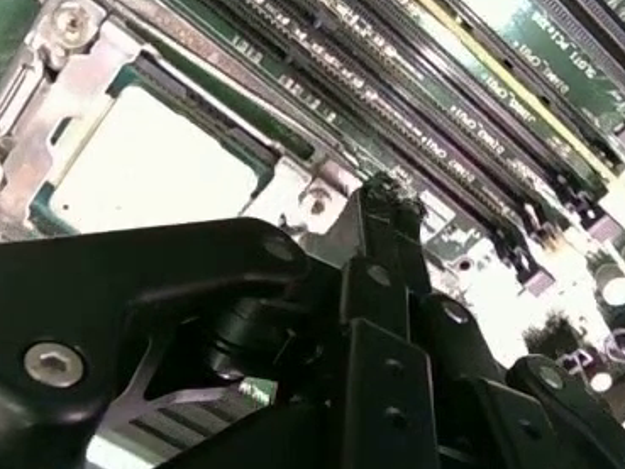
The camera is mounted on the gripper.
**Question:** Now find how far the point at (x=222, y=197) is from the point at (x=383, y=463).
A. 0.10 metres
B. 0.02 metres
C. 0.22 metres
D. 0.05 metres
**Answer:** A

**Question:** need distance the point at (x=431, y=27) to the point at (x=143, y=222)
A. 0.21 metres
B. 0.08 metres
C. 0.13 metres
D. 0.34 metres
**Answer:** B

**Question:** Measure how far the point at (x=353, y=413) and the point at (x=451, y=115) are from each other.
A. 0.02 metres
B. 0.10 metres
C. 0.22 metres
D. 0.05 metres
**Answer:** B

